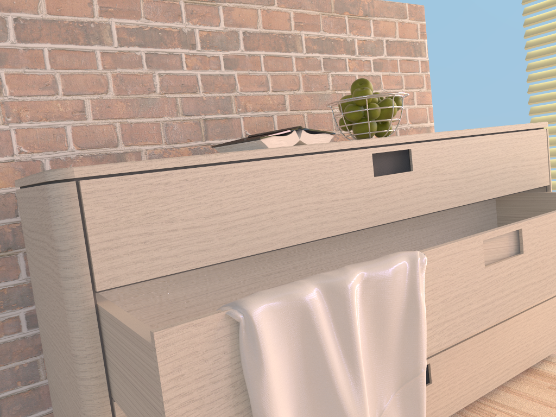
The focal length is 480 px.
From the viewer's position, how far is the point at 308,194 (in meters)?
0.80

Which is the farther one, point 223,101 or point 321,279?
point 223,101

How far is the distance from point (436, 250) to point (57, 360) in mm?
604

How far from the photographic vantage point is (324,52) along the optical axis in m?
1.39

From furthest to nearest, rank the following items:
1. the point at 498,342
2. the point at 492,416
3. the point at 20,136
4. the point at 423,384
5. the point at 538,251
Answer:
the point at 498,342
the point at 492,416
the point at 20,136
the point at 538,251
the point at 423,384

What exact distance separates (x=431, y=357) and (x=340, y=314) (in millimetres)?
533

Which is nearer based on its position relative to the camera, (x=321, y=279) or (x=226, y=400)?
(x=226, y=400)

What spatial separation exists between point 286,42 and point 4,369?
1.03 m

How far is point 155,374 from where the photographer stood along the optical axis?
17.8 inches

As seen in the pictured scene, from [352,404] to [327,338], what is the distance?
84 millimetres

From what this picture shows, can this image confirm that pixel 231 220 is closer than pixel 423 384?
No

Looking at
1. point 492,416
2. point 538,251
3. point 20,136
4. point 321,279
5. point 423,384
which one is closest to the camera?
point 321,279

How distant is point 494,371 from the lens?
1100 mm

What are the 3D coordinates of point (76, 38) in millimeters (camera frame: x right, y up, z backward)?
(-427, 359, -1019)

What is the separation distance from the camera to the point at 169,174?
2.17 feet

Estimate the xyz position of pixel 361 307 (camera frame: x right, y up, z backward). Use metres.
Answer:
(0.10, -0.12, -0.57)

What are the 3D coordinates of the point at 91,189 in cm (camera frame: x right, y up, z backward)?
(-23, 2, -61)

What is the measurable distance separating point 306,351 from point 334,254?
0.50 meters

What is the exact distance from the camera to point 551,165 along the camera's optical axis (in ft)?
9.25

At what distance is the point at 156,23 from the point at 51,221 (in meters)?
0.67

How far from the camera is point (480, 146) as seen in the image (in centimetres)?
106

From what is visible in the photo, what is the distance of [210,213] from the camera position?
698mm

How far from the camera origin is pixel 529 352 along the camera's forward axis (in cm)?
118
